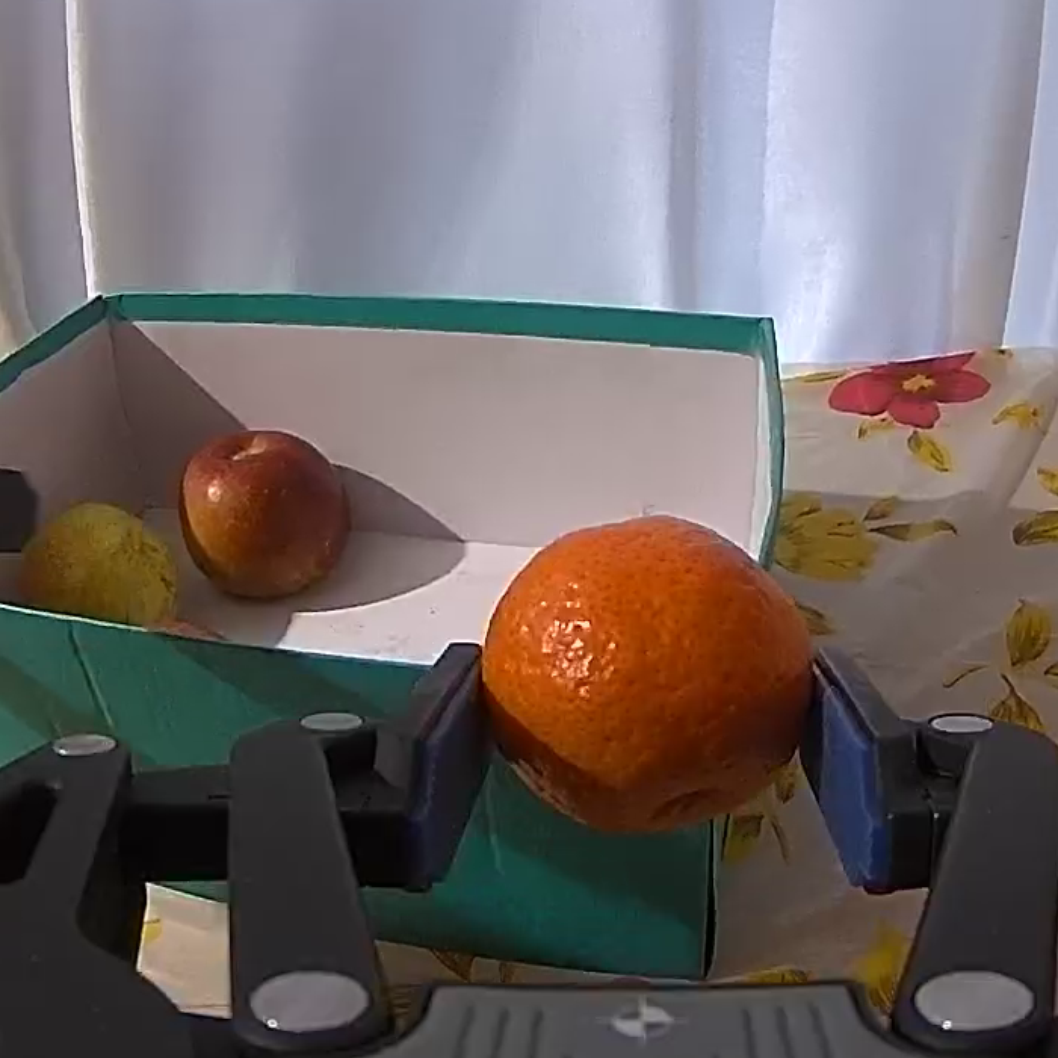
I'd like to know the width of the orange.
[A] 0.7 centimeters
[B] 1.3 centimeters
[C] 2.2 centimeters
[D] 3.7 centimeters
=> D
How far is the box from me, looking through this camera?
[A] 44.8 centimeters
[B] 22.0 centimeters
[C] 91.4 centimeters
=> A
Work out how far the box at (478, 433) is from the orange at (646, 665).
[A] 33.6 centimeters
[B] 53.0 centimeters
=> A
